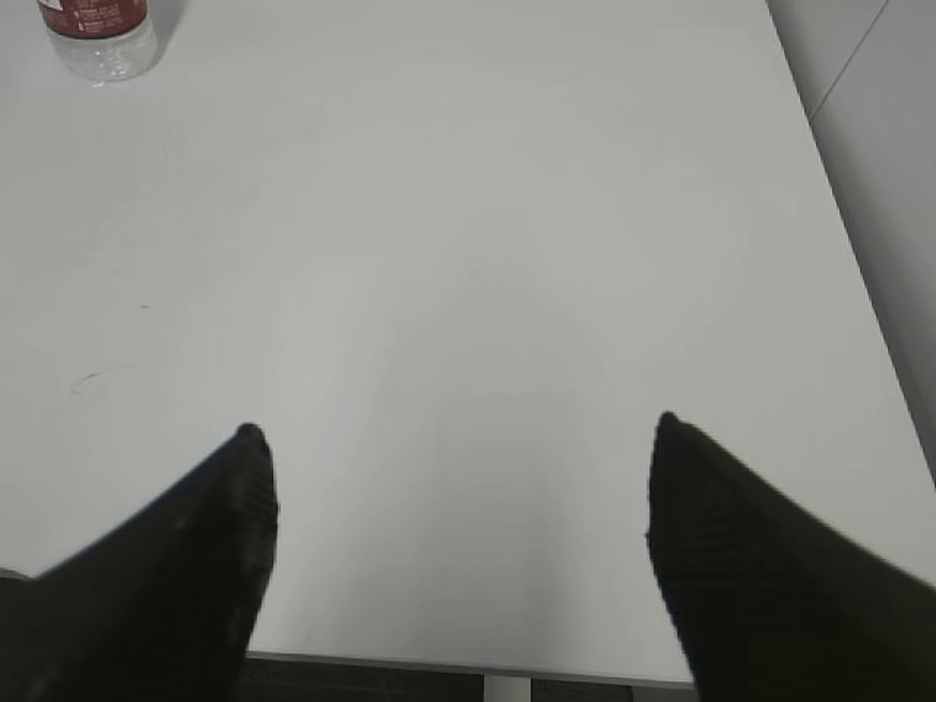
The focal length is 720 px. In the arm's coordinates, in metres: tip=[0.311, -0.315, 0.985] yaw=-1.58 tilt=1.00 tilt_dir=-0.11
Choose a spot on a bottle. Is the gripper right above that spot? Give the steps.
Bottle: at (106, 40)
Going straight down, the gripper lands at: (375, 665)
Gap right in the picture: about -0.185 m
Gap up in the picture: about 0.352 m
Picture right, in the arm's axes = (cos(yaw), sin(yaw)) = (cos(-1.58), sin(-1.58)) = (-0.009, -1.000)
Picture up, in the arm's axes = (-sin(yaw), cos(yaw)) = (1.000, -0.009)
Move = gap right * picture right + gap up * picture up = -0.185 * (-0.009, -1.000) + 0.352 * (1.000, -0.009) = (0.354, 0.182) m
Goal = tip + move = (0.311, -0.315) + (0.354, 0.182) = (0.665, -0.133) m
Distance to move = sqrt(0.354^2 + 0.182^2) = 0.398 m
Lined up (within 0.02 m)? 0.398 >= 0.02, so no
